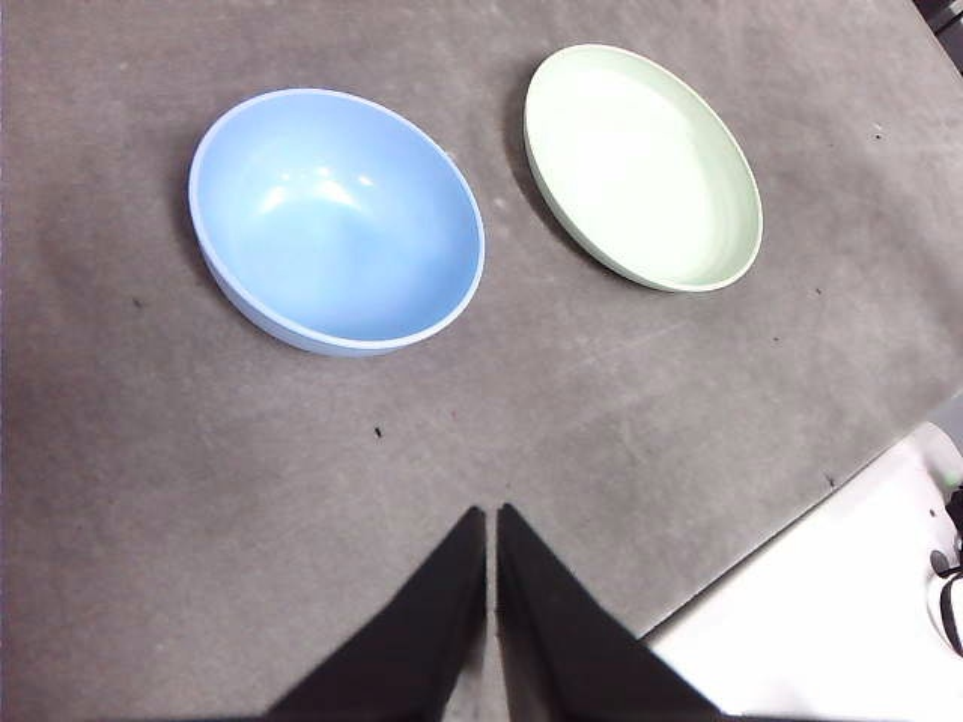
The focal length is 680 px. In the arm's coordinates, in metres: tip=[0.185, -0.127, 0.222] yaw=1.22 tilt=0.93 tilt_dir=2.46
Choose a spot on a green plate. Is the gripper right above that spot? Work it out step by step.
Green plate: at (640, 169)
Going straight down, the gripper lands at: (303, 651)
Gap right in the image ≈ 0.200 m
Gap up in the image ≈ 0.336 m
Image right, in the arm's axes = (cos(yaw), sin(yaw)) = (cos(1.22), sin(1.22)) = (0.344, 0.939)
Image up, in the arm's axes = (-sin(yaw), cos(yaw)) = (-0.939, 0.344)
Move = gap right × image right + gap up × image up = 0.200 × (0.344, 0.939) + 0.336 × (-0.939, 0.344) = (-0.247, 0.303) m
Target = tip + move = (0.185, -0.127) + (-0.247, 0.303) = (-0.062, 0.176) m
Length of the move = √((-0.247)² + 0.303²) = 0.391 m
Lined up (within 0.02 m)? 0.391 ≥ 0.02, so no
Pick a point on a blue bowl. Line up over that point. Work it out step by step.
Blue bowl: at (339, 221)
Going straight down, the gripper lands at: (303, 651)
Gap right in the image ≈ -0.013 m (measured parallel to the ground, though from here the point appears right of the landing spot)
Gap up in the image ≈ 0.207 m
Image right, in the arm's axes = (cos(yaw), sin(yaw)) = (cos(1.22), sin(1.22)) = (0.344, 0.939)
Image up, in the arm's axes = (-sin(yaw), cos(yaw)) = (-0.939, 0.344)
Move = gap right × image right + gap up × image up = -0.013 × (0.344, 0.939) + 0.207 × (-0.939, 0.344) = (-0.199, 0.059) m
Target = tip + move = (0.185, -0.127) + (-0.199, 0.059) = (-0.014, -0.068) m
Length of the move = √((-0.199)² + 0.059²) = 0.208 m
Lined up before moving (within 0.02 m)? 0.208 ≥ 0.02, so no
